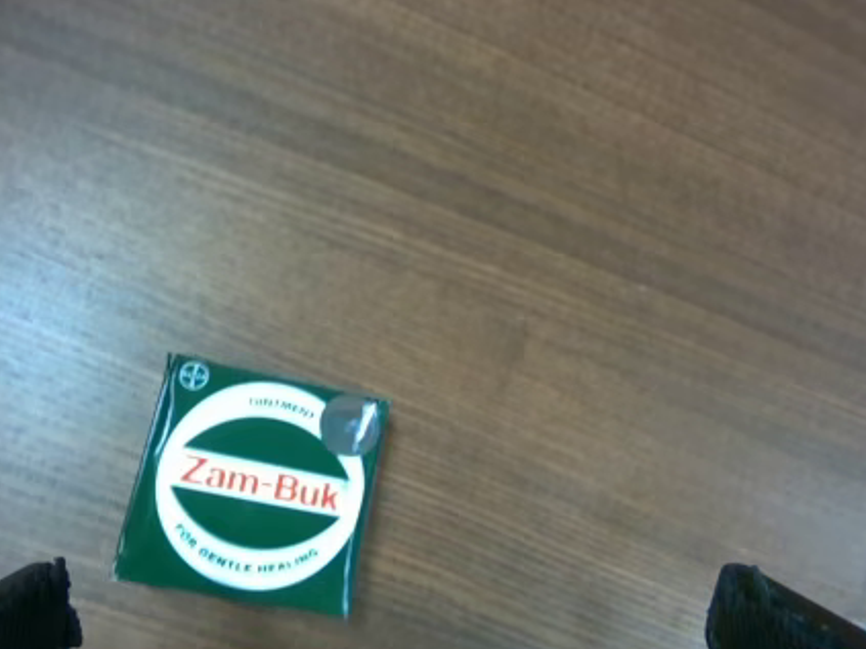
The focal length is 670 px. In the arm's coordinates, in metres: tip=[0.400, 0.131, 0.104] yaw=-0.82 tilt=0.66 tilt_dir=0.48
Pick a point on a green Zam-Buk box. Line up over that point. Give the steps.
Green Zam-Buk box: at (254, 486)
Going straight down, the gripper lands at: (321, 541)
Gap right in the image ≈ -0.018 m
Gap up in the image ≈ 0.014 m
Image right, in the arm's axes = (cos(yaw), sin(yaw)) = (cos(-0.82), sin(-0.82)) = (0.682, -0.731)
Image up, in the arm's axes = (-sin(yaw), cos(yaw)) = (0.731, 0.682)
Move = gap right * image right + gap up * image up = -0.018 * (0.682, -0.731) + 0.014 * (0.731, 0.682) = (-0.002, 0.023) m
Goal = tip + move = (0.400, 0.131) + (-0.002, 0.023) = (0.398, 0.154) m
Distance to move = sqrt((-0.002)^2 + 0.023^2) = 0.023 m
Already lined up (within 0.02 m)? 0.023 >= 0.02, so no
